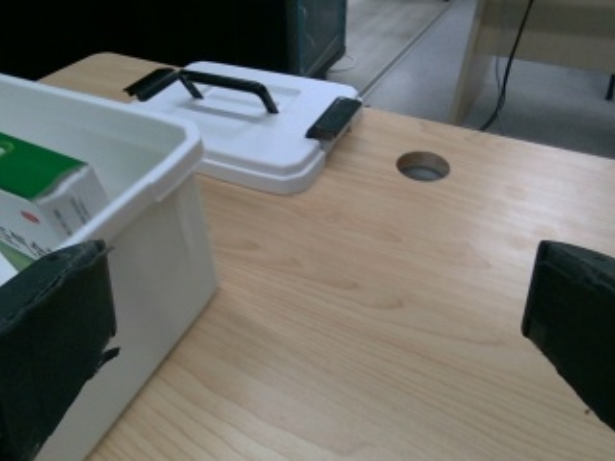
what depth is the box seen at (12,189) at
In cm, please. I'd say 15.6 centimeters.
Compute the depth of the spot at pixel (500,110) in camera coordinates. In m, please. About 1.742 meters from the camera.
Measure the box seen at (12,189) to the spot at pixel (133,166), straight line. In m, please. They're about 0.110 meters apart.
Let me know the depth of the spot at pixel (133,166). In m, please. Its depth is about 0.263 meters.
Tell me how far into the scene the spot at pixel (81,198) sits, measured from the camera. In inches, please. Depth: 6.5 inches.
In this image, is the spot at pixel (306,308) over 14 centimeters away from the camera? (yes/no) yes
